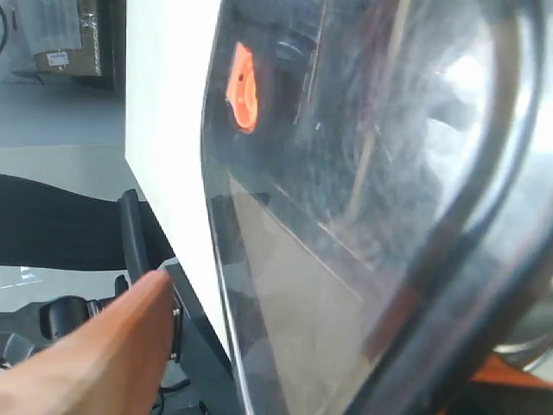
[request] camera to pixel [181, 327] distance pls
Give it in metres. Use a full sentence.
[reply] Seen from the camera, pixel [181, 327] lies at a depth of 0.538 metres.
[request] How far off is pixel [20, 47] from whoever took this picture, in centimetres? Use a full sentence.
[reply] Pixel [20, 47] has a depth from the camera of 179.0 centimetres.
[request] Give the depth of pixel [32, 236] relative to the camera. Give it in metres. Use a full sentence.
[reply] The z-distance from the camera to pixel [32, 236] is 1.000 metres.
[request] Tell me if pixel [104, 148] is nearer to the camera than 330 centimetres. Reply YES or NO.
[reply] YES.
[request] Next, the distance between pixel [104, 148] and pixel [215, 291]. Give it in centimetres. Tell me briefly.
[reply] Straight-line distance, pixel [104, 148] to pixel [215, 291]: 119.7 centimetres.
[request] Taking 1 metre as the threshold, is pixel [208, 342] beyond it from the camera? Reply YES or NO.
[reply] NO.
